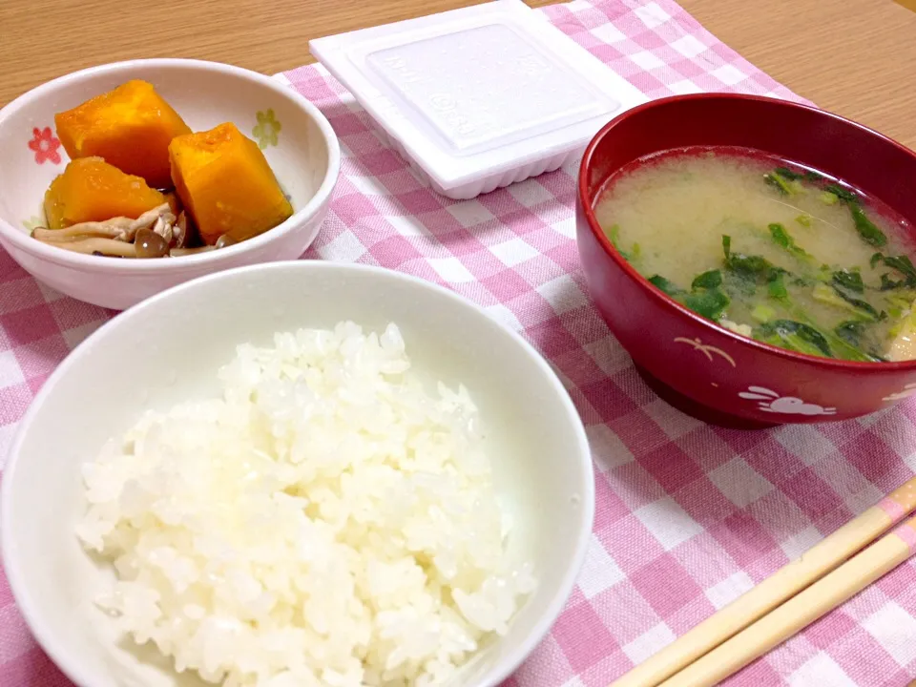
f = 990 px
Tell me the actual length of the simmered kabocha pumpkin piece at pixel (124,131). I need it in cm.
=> Approximately 4.5 cm
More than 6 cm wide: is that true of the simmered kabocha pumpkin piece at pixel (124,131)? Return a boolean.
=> False
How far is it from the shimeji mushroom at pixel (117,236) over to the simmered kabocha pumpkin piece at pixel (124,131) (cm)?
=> Approximately 3.8 cm
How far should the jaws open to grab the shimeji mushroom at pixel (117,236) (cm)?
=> Approximately 1.2 cm
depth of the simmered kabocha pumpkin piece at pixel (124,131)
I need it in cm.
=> Approximately 32.8 cm
